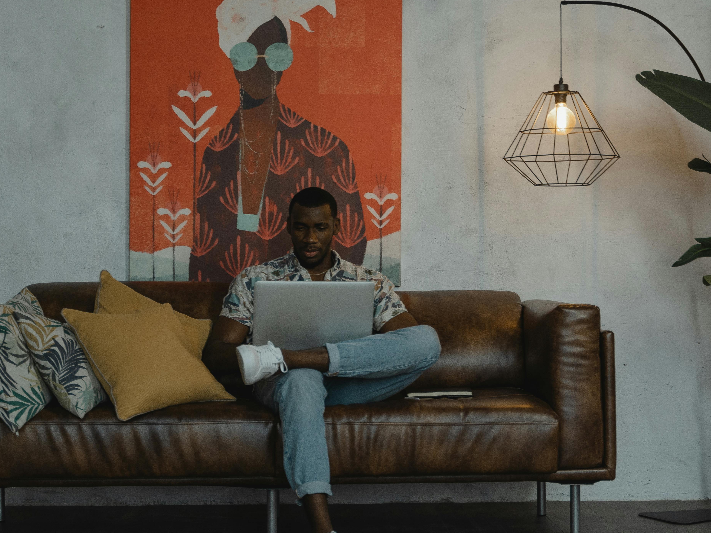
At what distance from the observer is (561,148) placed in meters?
3.31

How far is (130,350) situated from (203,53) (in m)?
1.29

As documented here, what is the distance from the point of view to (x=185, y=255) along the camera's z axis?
10.5 feet

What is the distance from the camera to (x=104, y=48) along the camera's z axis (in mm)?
3210

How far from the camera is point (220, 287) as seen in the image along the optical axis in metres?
3.02

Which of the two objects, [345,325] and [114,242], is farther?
[114,242]

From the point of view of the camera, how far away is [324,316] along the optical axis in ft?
8.09

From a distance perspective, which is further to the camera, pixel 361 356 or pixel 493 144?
pixel 493 144

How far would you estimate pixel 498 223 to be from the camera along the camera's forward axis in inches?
130

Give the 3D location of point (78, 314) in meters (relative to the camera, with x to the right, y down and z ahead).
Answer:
(-0.85, 0.15, 2.60)

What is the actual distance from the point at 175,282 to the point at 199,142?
21.9 inches

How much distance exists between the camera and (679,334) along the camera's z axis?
3311 millimetres

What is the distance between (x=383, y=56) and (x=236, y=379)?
136 cm

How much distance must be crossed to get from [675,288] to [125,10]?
2375 millimetres

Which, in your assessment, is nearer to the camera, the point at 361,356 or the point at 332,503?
the point at 361,356

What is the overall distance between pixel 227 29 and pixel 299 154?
0.55 meters

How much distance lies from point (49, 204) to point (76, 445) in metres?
1.15

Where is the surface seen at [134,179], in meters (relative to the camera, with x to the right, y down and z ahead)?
(-0.84, -0.33, 3.20)

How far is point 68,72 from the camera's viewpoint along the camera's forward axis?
10.5 ft

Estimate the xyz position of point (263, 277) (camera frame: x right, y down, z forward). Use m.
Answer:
(-0.32, 0.04, 2.89)

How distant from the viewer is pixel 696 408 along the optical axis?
3.30 metres
